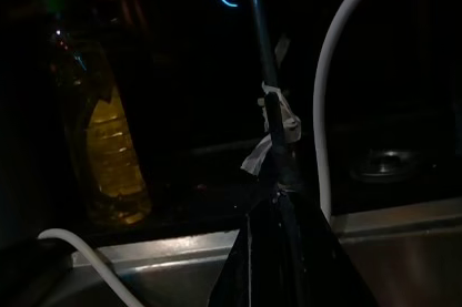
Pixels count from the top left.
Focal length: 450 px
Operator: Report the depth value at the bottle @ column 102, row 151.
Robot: 50.8 cm
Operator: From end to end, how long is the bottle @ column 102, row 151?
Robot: 23.4 cm
